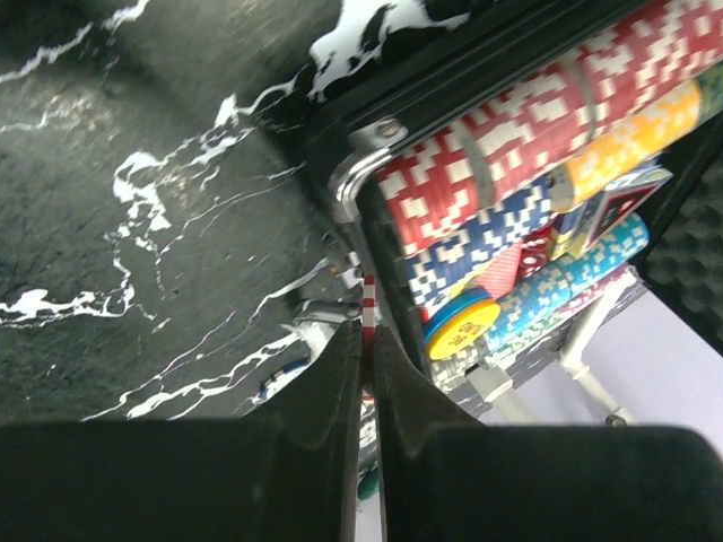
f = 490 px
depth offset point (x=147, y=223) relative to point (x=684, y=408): -25.9 in.
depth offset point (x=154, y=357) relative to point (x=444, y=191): 2.4 in.
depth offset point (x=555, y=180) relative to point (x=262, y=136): 1.9 in.
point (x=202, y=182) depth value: 6.0 in.
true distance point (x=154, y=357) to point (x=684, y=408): 35.5 in.
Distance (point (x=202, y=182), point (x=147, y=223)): 0.8 in.
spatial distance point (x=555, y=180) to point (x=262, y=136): 4.8 in.
